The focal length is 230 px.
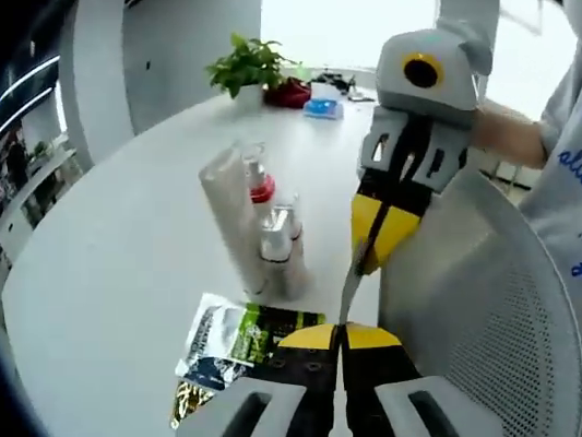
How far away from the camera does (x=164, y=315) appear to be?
257mm

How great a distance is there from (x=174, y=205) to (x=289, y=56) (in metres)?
2.170

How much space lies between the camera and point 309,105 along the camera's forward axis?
0.826 m

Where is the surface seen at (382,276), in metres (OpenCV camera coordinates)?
(0.127, 0.082, 0.299)

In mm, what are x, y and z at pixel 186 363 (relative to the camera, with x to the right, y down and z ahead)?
(-128, 160, 207)

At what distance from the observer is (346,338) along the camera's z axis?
0.293 ft

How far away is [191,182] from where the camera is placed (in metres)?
0.503

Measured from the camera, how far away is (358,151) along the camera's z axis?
1.915 feet

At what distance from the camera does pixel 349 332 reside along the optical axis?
0.092 metres

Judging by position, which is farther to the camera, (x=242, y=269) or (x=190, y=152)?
(x=190, y=152)

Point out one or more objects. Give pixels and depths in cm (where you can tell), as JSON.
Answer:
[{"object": "clear bottle", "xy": [277, 249]}, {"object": "sachets", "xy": [247, 340], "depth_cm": 22.9}, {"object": "tall cream tube", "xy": [232, 219], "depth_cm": 17.6}, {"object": "potted plant", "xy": [248, 66], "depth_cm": 84.1}, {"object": "red-capped bottle", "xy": [259, 188], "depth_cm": 22.2}, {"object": "white table", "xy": [103, 284]}]

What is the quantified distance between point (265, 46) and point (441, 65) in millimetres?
1024

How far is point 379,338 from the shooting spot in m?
0.082

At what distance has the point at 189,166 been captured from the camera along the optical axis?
0.574 metres

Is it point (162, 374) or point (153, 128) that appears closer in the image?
point (162, 374)

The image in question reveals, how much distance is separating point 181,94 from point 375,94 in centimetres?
229.2

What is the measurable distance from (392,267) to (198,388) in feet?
0.965

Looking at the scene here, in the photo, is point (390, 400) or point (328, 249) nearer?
point (390, 400)
